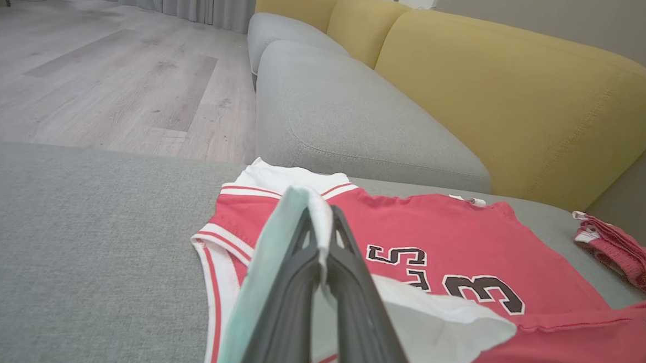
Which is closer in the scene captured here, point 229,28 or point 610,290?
point 610,290

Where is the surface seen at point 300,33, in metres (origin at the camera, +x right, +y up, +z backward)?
(-0.135, 0.871, -1.608)

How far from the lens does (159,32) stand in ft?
7.161

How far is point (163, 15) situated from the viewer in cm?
278.4

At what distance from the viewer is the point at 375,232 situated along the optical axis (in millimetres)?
279

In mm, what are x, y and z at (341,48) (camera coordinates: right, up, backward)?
(113, 817, -1673)

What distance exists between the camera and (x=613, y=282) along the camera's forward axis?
1.115 ft

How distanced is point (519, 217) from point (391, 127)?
12.94 inches

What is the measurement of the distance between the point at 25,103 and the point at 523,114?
1.618 m

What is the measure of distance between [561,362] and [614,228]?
0.313 m

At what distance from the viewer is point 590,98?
57.3 cm

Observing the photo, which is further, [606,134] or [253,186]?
[606,134]

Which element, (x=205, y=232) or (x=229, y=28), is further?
(x=229, y=28)

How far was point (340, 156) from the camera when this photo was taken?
1.752 ft

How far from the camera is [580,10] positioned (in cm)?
87.0

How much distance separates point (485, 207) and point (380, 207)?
18.7 centimetres

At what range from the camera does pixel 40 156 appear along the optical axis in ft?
0.878

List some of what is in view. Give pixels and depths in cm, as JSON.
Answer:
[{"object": "garment", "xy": [464, 241], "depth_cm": 30.9}, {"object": "grey sofa seat", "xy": [343, 124], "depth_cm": 59.5}]
